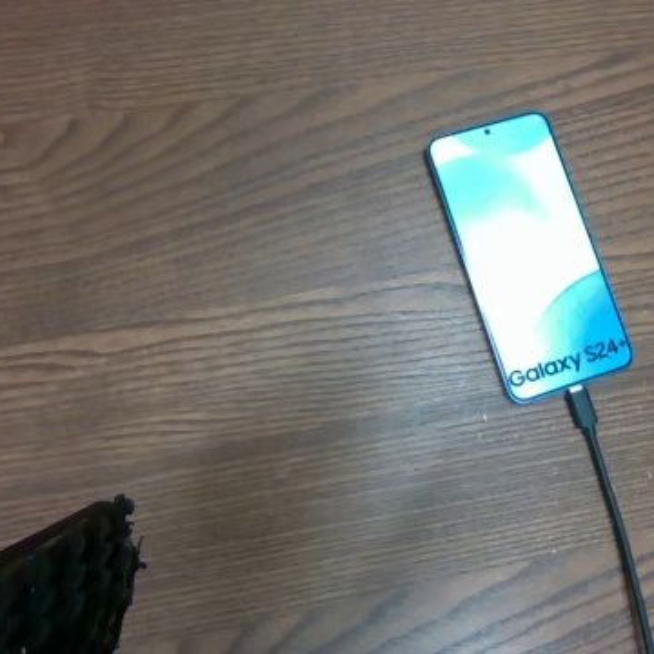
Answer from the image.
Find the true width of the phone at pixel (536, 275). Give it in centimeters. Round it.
approximately 7 cm

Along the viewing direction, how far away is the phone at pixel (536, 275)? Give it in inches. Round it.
approximately 13 in

